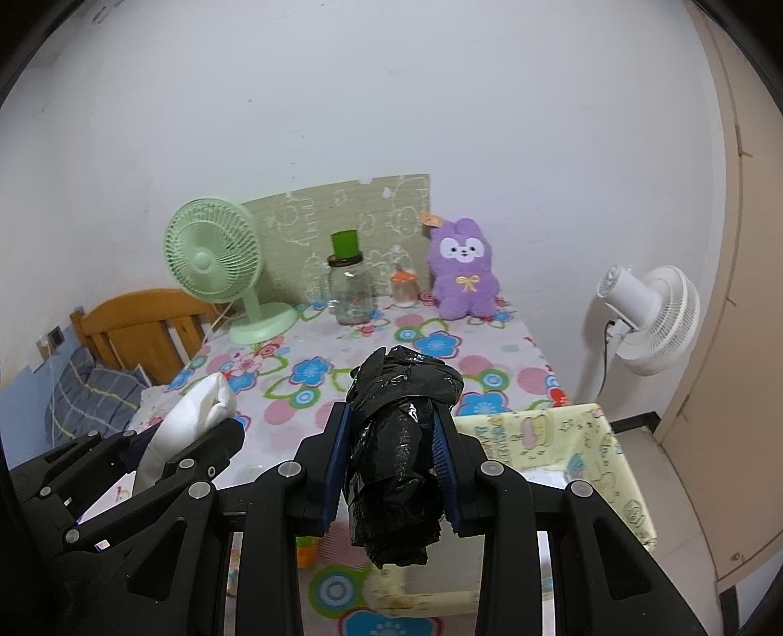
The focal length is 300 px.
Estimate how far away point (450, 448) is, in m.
0.09
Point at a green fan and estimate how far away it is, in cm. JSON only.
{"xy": [210, 239], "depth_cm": 44.1}
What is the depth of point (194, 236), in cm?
43.4
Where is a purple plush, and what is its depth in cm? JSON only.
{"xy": [466, 288], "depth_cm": 56.1}
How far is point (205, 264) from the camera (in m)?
0.46
